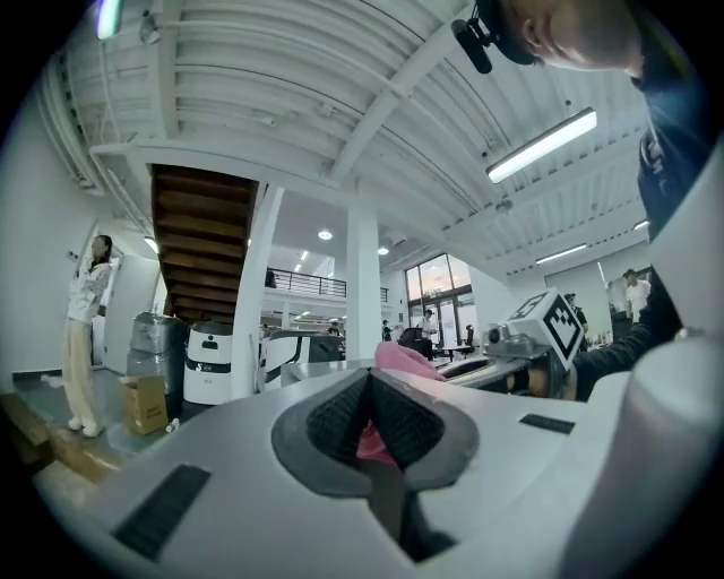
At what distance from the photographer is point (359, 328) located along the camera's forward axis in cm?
130.6

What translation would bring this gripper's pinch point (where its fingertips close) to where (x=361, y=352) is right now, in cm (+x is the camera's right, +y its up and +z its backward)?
(-3.8, -46.2, -114.4)

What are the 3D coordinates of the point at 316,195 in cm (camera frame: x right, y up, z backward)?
(-51.6, 94.7, -163.7)

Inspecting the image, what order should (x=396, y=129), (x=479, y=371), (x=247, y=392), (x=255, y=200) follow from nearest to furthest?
(x=479, y=371) → (x=247, y=392) → (x=396, y=129) → (x=255, y=200)

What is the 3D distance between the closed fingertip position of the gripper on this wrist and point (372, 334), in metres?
1.289

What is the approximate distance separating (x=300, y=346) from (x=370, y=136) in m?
1.920

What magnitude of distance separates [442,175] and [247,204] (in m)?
2.281

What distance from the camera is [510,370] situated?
0.127 meters

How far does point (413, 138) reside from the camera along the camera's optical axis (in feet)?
4.139

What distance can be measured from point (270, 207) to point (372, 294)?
1240mm

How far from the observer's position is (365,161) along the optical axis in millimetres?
1527

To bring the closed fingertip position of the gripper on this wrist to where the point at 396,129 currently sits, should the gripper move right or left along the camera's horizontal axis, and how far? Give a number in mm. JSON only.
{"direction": "right", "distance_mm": 268}

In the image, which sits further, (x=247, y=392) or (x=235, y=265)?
(x=235, y=265)

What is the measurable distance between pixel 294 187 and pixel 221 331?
169.4cm

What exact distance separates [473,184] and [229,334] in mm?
3285

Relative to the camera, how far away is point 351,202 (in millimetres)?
1770

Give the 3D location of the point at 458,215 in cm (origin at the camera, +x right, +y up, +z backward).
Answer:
(140.6, 105.2, -228.5)

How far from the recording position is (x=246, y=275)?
3.823 ft

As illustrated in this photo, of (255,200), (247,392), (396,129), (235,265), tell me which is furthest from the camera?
(235,265)

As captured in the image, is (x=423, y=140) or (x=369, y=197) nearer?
(x=423, y=140)

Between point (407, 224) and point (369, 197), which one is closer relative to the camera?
point (369, 197)

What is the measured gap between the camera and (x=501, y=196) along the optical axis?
1792 mm

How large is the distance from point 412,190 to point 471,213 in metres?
1.059

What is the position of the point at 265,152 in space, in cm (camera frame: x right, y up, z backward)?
(-91.4, 121.9, -119.3)

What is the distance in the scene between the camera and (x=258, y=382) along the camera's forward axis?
1.230 m

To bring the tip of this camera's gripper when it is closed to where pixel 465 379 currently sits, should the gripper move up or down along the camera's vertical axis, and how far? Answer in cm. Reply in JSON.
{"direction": "down", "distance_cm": 3.9}

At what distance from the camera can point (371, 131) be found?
1076mm
